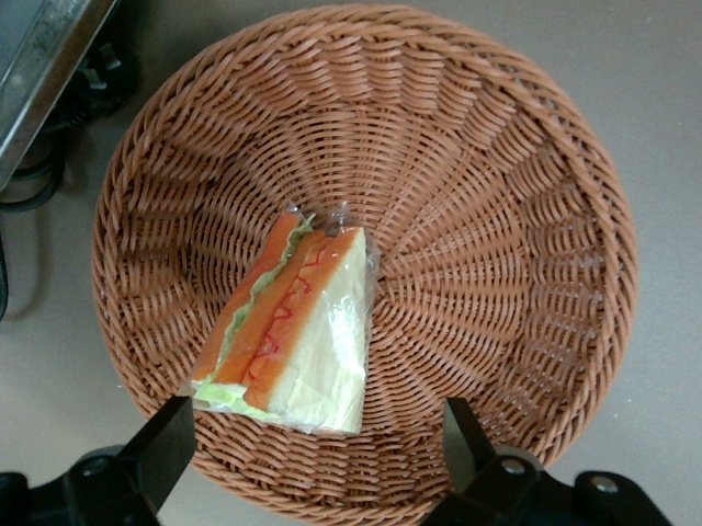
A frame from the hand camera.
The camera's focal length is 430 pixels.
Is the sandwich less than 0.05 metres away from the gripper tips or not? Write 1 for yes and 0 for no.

1

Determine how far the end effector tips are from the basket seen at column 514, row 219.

Around 0.16 metres, I'd say.

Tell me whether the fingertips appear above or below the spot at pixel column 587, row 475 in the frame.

In the frame, the fingertips are above the spot at pixel column 587, row 475.

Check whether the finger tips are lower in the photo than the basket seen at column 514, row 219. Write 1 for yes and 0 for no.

1.

